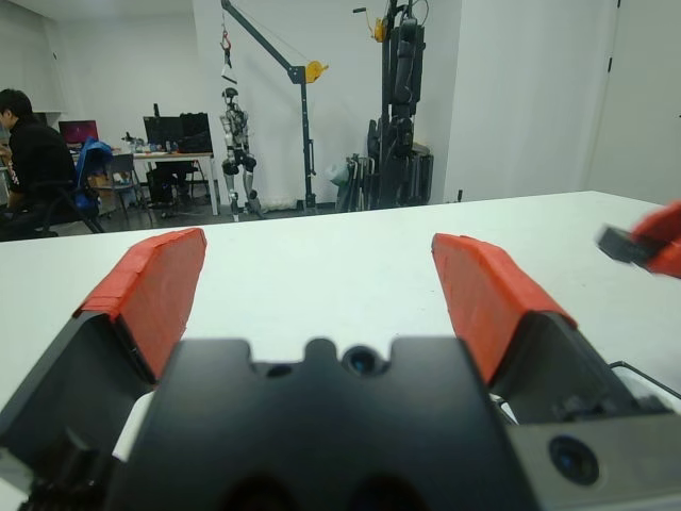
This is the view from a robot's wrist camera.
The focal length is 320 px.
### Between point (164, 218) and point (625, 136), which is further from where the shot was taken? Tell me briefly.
The farther one is point (164, 218).

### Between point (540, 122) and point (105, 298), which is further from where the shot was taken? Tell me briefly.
The farther one is point (540, 122).

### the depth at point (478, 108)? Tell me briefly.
2.83 m.

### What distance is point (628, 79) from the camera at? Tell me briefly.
Maybe 2.45 m.

